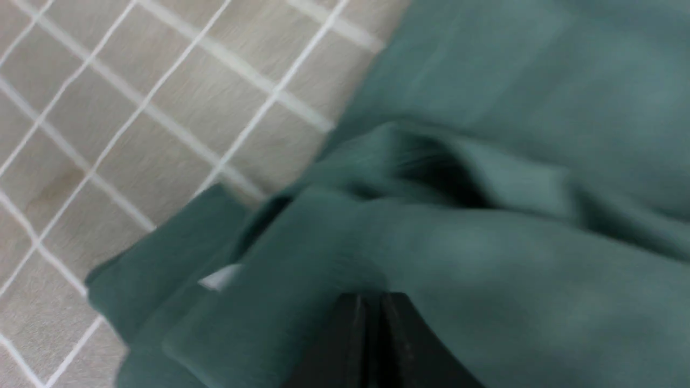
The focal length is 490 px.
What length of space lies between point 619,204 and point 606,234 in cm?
1.2

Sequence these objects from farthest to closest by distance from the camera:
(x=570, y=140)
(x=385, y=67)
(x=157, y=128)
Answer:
(x=157, y=128) > (x=385, y=67) > (x=570, y=140)

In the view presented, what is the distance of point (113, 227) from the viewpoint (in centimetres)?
25.8

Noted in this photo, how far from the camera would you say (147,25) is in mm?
296

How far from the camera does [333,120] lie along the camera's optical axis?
23.4 cm

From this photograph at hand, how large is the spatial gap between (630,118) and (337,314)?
15.8 centimetres

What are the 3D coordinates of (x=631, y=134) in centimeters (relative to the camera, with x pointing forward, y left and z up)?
(19.4, -10.9, 2.7)

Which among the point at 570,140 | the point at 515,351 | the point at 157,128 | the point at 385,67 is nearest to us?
the point at 515,351

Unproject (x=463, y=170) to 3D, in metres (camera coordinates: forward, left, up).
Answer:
(0.187, -0.042, 0.013)

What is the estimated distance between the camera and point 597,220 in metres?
0.180

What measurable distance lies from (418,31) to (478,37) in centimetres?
2.8

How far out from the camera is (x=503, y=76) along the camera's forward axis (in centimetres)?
21.4

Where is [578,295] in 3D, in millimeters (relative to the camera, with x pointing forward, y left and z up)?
(146, -66, -28)

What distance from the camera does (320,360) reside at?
0.084 meters

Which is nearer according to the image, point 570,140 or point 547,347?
point 547,347

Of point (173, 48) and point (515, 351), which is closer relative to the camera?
point (515, 351)

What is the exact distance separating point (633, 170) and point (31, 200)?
1.015ft

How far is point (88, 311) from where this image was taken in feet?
0.806

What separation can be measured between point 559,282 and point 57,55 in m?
0.326

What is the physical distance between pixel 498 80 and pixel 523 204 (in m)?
0.067

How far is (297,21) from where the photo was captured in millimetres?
259

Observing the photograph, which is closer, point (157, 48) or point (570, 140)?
point (570, 140)

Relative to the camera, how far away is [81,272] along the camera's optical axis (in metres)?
0.255
